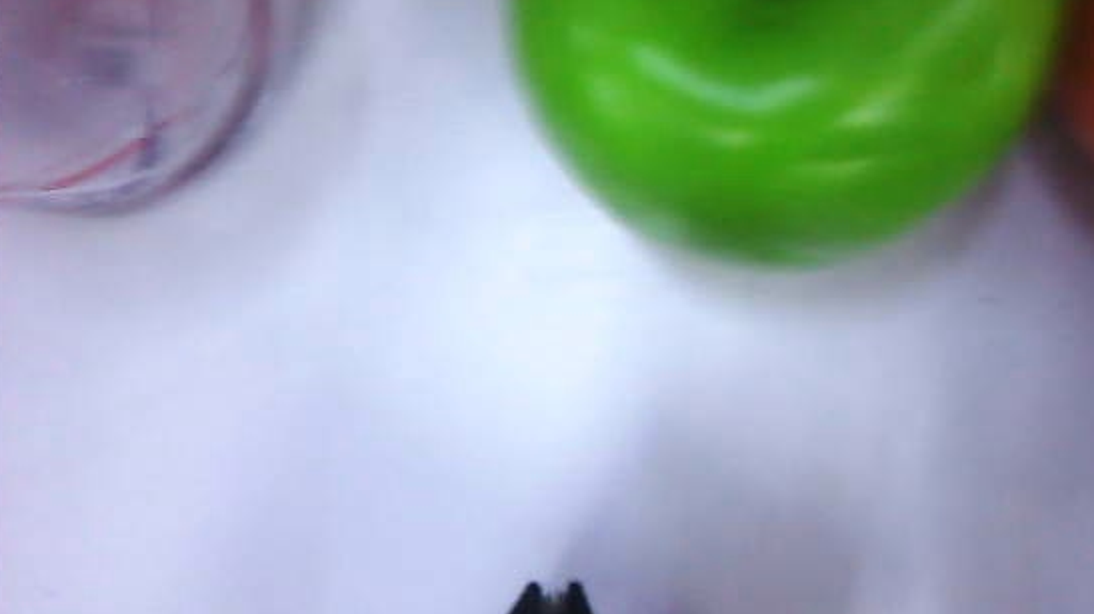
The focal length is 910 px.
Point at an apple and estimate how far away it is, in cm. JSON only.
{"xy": [787, 13], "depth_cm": 11.5}
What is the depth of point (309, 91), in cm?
19.0
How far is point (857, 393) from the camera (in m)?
0.17
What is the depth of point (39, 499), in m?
0.19
